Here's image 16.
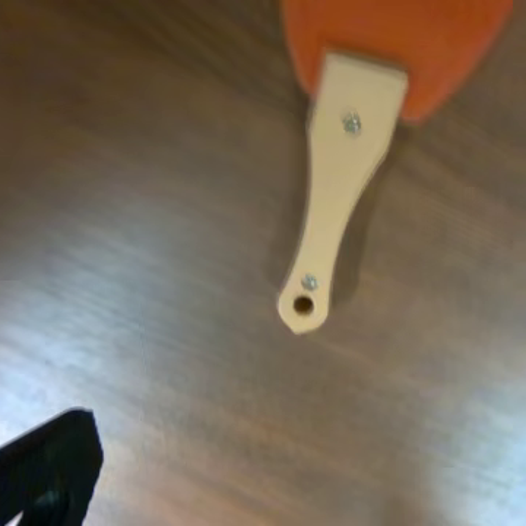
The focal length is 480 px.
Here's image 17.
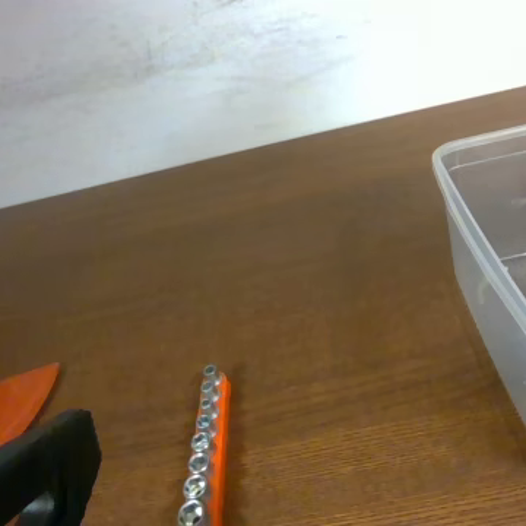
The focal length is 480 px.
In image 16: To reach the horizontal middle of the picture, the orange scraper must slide left.
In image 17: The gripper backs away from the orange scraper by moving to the right.
